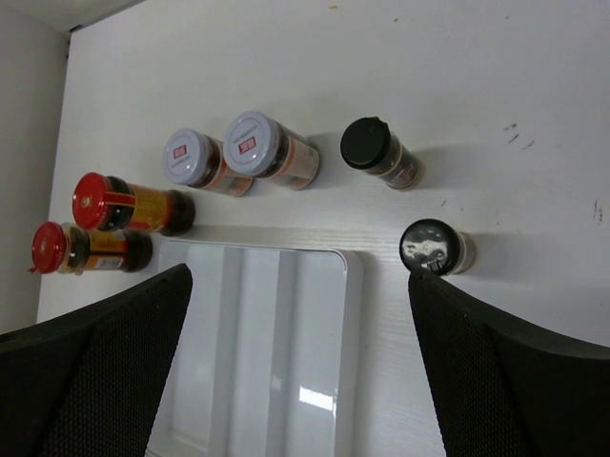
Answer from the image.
### How far is the white tray at pixel (261, 385) displaced sideways from the gripper fingers, in cm?
5.4 cm left

### how far do I still have to push forward to be even with the red-lidded jar at pixel (64, 248)
Measure in cm.
About 18.4 cm

### How far apart are the fingertips and the black-capped jar at pixel (372, 149), in cm?
About 15.8 cm

### The white tray at pixel (261, 385): still ahead of the fingertips after they advance 10 cm in the direction they face? (yes/no)
No

### Sideways, where's the red-lidded jar at pixel (64, 248) compared to the fingertips, in cm?
29.7 cm left

### Before grasping the white-lidded jar at pixel (193, 162), should you move the gripper right? (yes/no)
No

